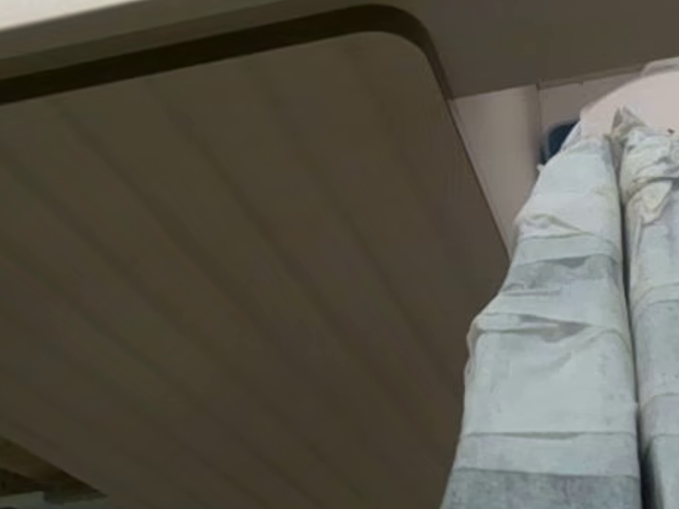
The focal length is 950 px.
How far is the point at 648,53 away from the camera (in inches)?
15.99

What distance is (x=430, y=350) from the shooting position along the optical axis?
0.625m

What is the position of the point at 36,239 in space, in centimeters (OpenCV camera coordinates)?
(-15.1, -0.8, 52.2)

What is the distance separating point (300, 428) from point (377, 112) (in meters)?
0.371

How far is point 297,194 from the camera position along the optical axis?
480 millimetres

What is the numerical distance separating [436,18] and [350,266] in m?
0.181

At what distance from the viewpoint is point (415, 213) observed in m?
0.491

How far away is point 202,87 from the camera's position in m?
0.416

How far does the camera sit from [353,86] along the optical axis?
1.348ft

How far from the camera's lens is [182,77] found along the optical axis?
411 millimetres

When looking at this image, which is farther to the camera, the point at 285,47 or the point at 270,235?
the point at 270,235

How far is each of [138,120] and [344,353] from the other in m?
0.247

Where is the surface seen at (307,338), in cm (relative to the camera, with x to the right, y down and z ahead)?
(-1.7, 5.3, 61.5)

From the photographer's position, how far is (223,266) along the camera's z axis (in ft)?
1.771

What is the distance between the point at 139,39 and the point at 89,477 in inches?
20.04

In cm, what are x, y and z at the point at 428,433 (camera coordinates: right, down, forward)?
(7.1, 14.0, 74.4)

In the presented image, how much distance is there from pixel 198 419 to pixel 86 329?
0.492 ft

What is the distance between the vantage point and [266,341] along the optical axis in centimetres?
61.5
